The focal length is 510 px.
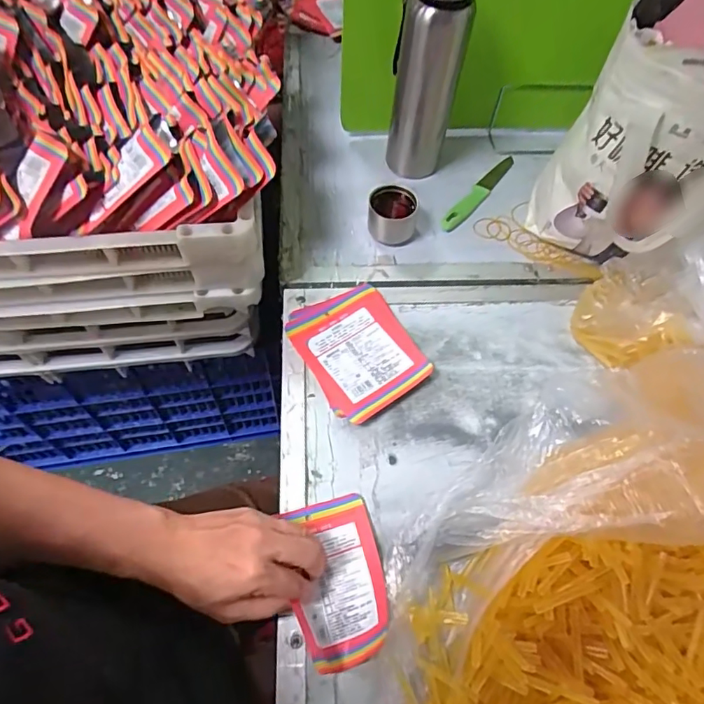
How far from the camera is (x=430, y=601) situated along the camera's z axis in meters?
0.462

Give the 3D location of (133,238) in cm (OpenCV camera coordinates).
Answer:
(-21.9, -11.3, 51.5)

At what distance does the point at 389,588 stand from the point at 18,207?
0.498 m

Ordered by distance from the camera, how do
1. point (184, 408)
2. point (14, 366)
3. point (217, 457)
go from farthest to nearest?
1. point (217, 457)
2. point (184, 408)
3. point (14, 366)

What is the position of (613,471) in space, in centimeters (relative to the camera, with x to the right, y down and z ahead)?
(22.6, 10.3, 44.1)

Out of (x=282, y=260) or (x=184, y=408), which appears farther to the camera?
(x=184, y=408)

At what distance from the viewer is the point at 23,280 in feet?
1.772

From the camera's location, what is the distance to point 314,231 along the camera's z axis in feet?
2.220

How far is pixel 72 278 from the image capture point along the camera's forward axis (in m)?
0.545

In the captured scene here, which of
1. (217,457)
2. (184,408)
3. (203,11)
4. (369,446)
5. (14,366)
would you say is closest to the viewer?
(369,446)

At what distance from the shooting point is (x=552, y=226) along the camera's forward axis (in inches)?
25.40

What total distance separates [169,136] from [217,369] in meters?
0.449

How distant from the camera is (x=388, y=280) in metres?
0.637

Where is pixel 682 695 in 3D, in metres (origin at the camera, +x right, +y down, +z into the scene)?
(0.255, 0.265, 0.393)

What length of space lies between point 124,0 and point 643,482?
76.8cm

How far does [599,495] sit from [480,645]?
6.17 inches

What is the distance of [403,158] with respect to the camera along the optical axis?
0.717 meters

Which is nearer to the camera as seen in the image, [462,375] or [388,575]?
[388,575]

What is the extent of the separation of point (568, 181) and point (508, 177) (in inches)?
5.83

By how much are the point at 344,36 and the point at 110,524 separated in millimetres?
697

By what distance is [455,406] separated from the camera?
0.559 metres

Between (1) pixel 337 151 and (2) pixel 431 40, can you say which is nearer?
(2) pixel 431 40

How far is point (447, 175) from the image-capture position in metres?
0.727
